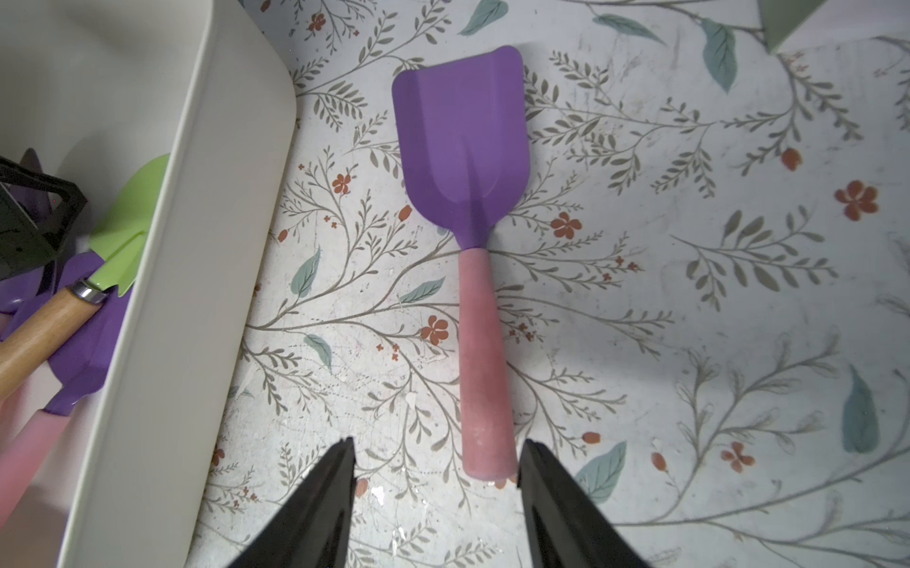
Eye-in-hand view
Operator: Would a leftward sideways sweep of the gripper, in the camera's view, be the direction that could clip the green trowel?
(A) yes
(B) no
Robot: (A) yes
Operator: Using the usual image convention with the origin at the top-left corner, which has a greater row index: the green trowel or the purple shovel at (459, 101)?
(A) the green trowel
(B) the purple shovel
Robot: (A) the green trowel
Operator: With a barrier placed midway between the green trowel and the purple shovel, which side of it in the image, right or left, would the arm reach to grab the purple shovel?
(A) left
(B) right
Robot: (B) right
